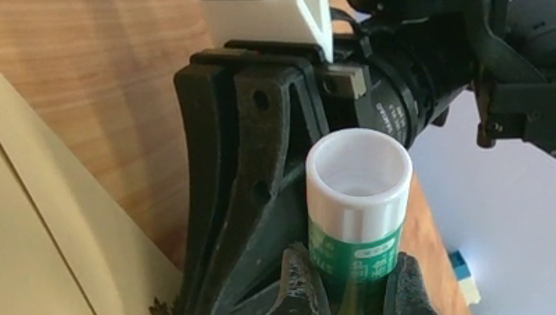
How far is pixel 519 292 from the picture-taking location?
0.849m

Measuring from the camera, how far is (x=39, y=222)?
0.689 feet

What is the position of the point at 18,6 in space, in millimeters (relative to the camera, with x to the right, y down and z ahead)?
(-93, -55, 239)

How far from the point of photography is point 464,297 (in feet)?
2.631

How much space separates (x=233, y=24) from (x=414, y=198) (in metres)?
0.526

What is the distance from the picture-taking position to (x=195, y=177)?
0.237 meters

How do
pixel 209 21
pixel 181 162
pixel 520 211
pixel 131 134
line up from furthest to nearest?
pixel 520 211, pixel 181 162, pixel 131 134, pixel 209 21

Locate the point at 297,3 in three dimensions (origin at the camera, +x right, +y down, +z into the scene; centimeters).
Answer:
(0.8, -5.4, 21.5)

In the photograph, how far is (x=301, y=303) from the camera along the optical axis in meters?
0.104

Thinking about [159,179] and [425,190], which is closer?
[159,179]

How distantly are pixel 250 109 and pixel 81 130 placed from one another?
0.231 feet

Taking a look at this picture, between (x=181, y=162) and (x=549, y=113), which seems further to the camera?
(x=181, y=162)

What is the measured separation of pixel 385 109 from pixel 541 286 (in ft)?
2.334

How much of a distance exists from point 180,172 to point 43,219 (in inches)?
3.49

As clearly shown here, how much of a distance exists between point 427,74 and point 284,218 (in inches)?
3.90

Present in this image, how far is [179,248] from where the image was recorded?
0.892ft

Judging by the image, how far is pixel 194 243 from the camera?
0.231m

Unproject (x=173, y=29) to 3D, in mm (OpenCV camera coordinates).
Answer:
(-54, -67, 336)

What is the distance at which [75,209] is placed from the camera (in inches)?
8.90

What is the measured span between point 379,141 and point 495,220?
2.577 ft

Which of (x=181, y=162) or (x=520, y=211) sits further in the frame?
(x=520, y=211)

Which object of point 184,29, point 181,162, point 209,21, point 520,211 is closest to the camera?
point 209,21

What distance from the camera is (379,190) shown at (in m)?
0.111
